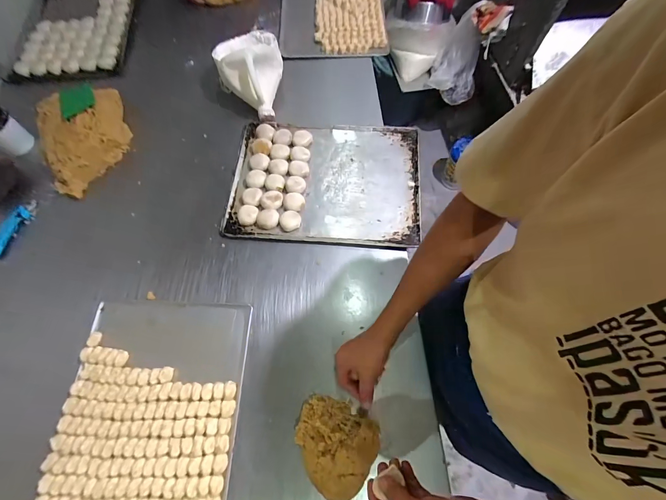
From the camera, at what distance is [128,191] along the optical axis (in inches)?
30.96

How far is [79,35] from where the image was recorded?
0.979 metres

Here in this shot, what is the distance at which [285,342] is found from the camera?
642 mm

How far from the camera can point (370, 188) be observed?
2.477ft

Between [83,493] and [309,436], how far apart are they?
41.4cm

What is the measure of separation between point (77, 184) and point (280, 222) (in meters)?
0.538

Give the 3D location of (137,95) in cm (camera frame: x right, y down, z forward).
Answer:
(-66.3, -52.3, 102.0)

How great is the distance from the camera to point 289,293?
0.669 m

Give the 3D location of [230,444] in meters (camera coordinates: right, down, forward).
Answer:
(-0.191, 0.361, 0.560)

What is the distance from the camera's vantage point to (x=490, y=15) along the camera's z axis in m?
1.231

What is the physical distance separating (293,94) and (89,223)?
743 mm

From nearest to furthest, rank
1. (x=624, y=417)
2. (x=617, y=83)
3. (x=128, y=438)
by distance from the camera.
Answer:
(x=617, y=83), (x=624, y=417), (x=128, y=438)

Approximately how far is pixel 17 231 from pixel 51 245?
3.08 inches

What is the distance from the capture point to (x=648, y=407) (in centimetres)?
22.3

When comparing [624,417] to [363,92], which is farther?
[363,92]

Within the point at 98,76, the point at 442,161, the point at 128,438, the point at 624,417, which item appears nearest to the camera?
the point at 624,417

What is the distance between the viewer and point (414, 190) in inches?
29.24

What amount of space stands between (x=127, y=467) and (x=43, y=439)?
12.43 inches

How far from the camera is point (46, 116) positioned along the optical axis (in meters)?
0.837

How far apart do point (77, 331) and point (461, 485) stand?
148.3 cm

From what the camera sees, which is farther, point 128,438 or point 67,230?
point 67,230

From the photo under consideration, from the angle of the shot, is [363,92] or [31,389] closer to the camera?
[31,389]

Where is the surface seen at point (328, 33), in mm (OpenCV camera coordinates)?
(-16, -706, 983)
